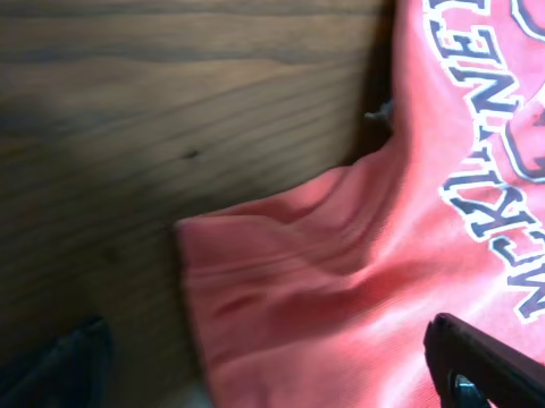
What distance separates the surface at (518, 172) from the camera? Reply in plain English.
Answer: Around 0.186 m.
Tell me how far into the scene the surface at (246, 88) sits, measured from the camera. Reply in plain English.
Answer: The depth is 0.131 m.
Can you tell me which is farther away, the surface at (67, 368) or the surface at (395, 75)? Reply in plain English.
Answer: The surface at (395, 75) lies farther out.
